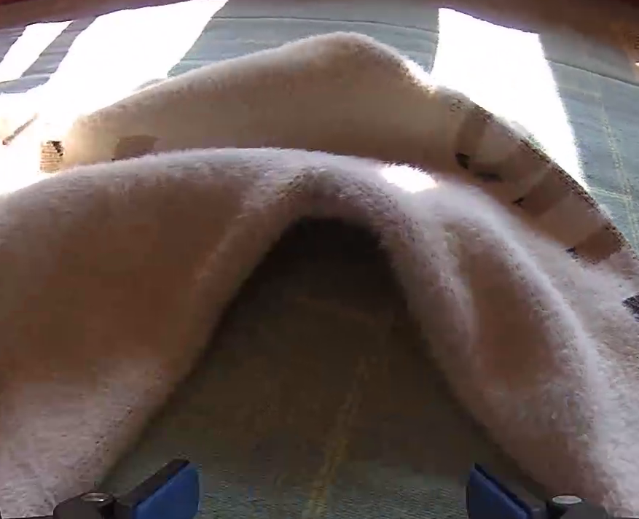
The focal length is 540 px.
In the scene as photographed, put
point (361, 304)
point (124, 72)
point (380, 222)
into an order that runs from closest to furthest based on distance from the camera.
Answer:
1. point (380, 222)
2. point (361, 304)
3. point (124, 72)

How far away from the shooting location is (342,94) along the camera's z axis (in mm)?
321

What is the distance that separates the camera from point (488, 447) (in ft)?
0.798

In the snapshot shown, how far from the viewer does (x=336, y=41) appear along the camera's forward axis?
12.72 inches

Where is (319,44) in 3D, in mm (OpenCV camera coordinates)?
(-1, -138, 327)

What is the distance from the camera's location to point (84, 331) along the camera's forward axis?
0.263 metres

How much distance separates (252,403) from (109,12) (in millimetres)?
616

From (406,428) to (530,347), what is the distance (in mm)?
72

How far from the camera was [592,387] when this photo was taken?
230mm

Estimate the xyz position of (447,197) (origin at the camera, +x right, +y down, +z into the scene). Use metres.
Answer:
(0.062, -0.032, 0.263)

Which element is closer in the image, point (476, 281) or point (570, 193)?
point (476, 281)

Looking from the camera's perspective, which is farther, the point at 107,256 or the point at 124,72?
the point at 124,72

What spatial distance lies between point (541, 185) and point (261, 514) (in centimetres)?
25.1

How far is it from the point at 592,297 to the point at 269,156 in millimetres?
195

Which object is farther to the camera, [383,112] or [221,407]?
[383,112]

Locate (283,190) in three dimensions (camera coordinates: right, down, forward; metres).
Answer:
(-0.018, -0.034, 0.263)

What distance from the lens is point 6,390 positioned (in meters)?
0.254

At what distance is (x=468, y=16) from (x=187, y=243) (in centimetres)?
44.7

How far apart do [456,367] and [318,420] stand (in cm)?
7.2

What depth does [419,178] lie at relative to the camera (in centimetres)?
26.8

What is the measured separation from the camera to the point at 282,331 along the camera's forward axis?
0.289 metres

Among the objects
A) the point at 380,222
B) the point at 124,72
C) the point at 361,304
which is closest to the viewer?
the point at 380,222

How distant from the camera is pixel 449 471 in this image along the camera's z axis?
0.237 m
